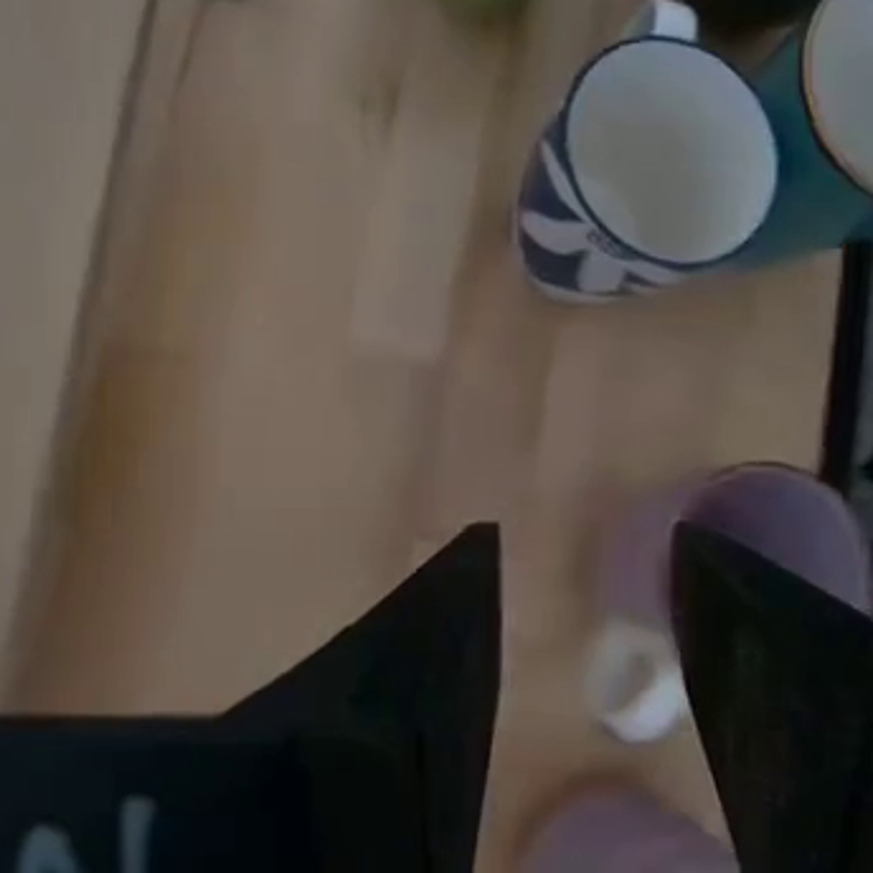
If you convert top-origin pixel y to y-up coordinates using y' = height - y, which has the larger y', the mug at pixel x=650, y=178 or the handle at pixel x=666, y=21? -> the handle
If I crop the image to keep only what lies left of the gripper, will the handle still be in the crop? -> no
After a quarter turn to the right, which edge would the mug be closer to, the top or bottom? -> bottom
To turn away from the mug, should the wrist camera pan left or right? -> left
